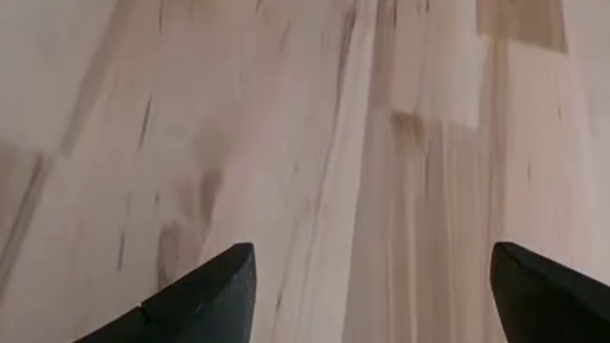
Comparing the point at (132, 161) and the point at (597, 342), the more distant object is the point at (132, 161).
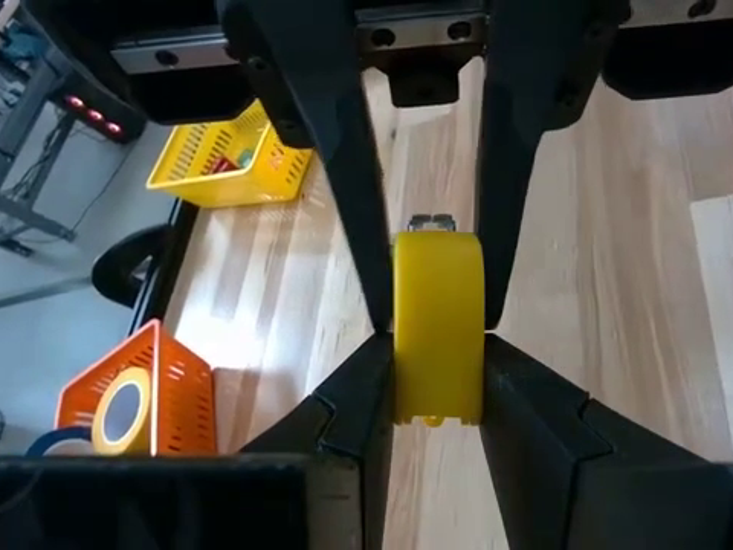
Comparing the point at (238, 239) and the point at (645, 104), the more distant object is the point at (238, 239).
